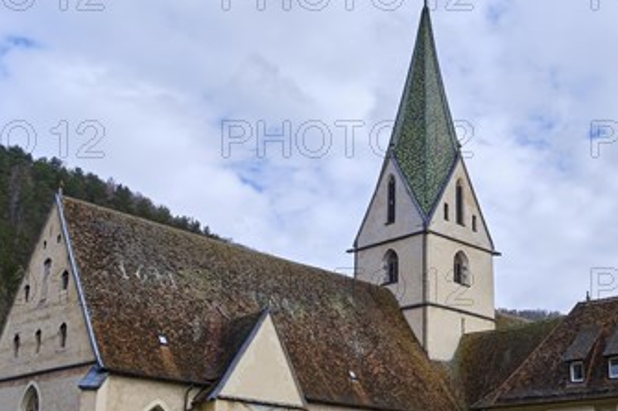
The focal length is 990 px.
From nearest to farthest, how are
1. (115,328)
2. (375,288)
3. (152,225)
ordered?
(115,328) → (152,225) → (375,288)

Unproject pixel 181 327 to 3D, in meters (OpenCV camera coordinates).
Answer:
(-4.02, 3.87, 32.05)

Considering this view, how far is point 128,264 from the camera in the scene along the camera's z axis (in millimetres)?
32711

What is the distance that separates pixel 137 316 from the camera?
31.1m

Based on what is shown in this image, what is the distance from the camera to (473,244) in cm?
4796

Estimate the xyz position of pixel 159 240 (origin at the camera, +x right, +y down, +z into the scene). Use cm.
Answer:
(-519, 122, 3523)

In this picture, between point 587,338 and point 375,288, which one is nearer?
point 587,338

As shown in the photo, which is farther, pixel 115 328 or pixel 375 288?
pixel 375 288

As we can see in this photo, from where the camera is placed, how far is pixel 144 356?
97.8 feet

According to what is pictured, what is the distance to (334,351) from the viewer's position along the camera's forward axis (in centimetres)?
3679

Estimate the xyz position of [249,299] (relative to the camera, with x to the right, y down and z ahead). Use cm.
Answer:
(-210, 338, 3595)

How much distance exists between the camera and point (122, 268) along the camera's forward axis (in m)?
32.3

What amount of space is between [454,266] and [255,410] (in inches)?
727

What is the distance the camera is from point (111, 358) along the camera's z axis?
2882cm

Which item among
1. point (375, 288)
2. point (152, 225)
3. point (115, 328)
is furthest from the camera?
point (375, 288)

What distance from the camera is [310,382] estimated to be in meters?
33.9

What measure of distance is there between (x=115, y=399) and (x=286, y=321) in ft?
29.3

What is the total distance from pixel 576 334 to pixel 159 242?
14611 mm

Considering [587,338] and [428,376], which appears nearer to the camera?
[587,338]

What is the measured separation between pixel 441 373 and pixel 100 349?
17.5m

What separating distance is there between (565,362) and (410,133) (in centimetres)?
2136

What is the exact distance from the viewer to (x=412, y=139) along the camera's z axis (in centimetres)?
4959

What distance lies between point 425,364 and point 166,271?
41.7 ft
